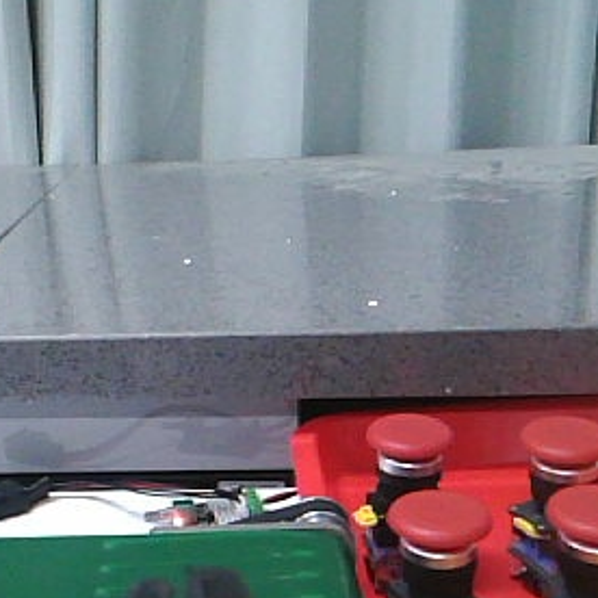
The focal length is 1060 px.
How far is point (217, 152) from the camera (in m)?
1.218
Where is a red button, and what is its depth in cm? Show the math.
Location: (436, 521)
Opposite edges: (388, 521), (490, 521)
Apparent size = 490 − 388 = 102 px
Physical size ≈ 3.7 cm
Depth = focal length × physical size / apparent size = 1060 × 3.7 / 102 = 38.5 cm
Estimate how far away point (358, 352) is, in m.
0.567
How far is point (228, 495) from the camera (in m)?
0.567
